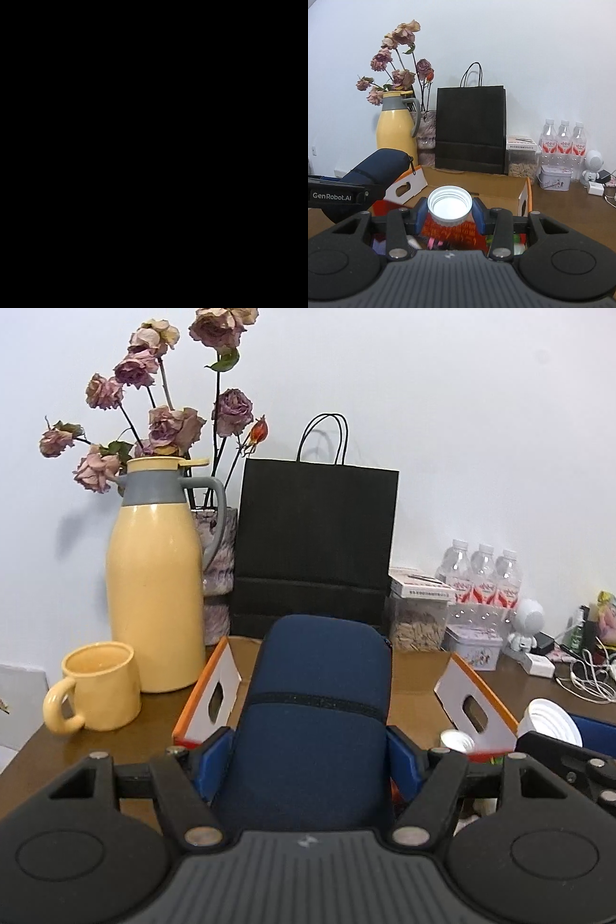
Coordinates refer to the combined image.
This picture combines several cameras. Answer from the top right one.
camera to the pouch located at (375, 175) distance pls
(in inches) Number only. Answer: 8
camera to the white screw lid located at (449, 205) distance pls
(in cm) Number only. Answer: 14
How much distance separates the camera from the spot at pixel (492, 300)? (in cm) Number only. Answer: 3
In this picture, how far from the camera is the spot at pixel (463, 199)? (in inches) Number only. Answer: 6
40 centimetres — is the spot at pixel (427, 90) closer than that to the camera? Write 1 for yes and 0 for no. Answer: 0
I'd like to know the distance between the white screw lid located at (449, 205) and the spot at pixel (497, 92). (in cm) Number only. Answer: 49
